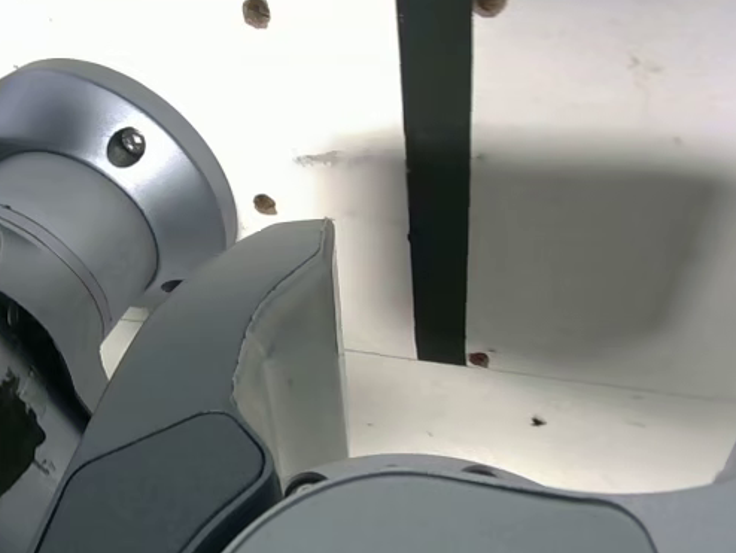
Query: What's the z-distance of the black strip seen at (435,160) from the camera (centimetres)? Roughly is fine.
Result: 18 centimeters.
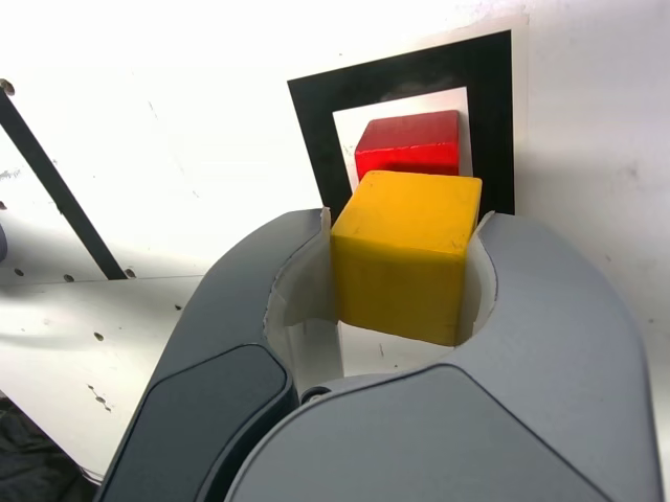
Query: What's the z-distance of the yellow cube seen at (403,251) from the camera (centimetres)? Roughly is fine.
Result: 11 centimeters.
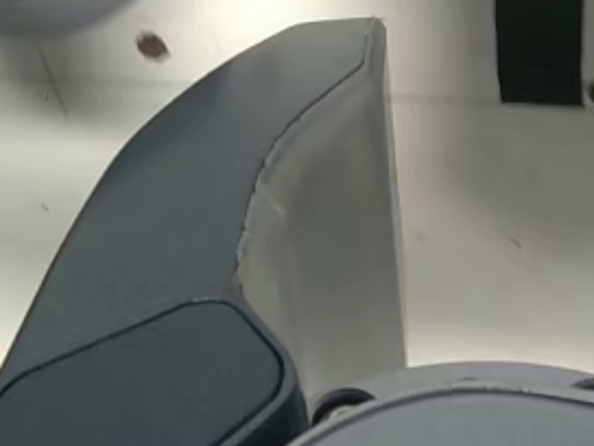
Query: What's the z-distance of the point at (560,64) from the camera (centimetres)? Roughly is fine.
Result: 19 centimeters.
